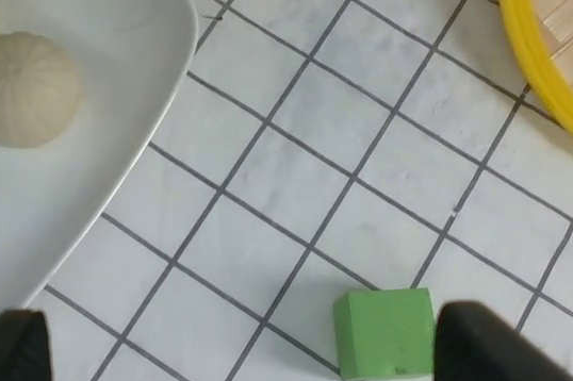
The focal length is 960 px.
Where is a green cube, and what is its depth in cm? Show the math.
Location: (381, 319)
Endpoints: (381, 291), (389, 378)
Size in pixels = √((389 - 381)² + (378 - 291)²) = 87 px
Physical size ≈ 3.4 cm
Depth = focal length × physical size / size in pixels = 960 × 3.4 / 87 = 37.5 cm
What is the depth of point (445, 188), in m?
0.45
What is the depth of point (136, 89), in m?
0.45
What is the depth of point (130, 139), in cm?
43.7
